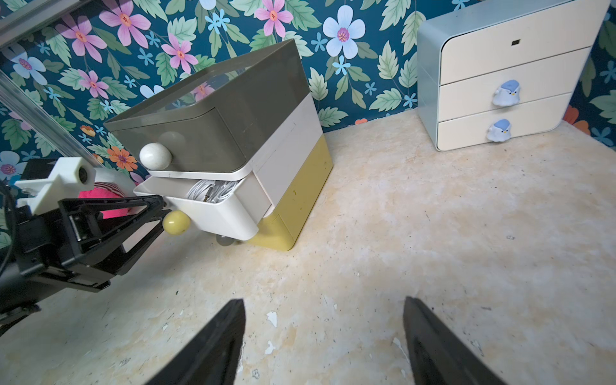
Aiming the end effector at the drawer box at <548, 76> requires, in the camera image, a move up.
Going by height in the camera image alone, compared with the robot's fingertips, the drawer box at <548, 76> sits higher.
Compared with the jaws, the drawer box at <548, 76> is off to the right.
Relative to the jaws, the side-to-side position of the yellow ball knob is 0.18 m to the left.
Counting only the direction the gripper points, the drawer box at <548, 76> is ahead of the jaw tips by 0.26 m.
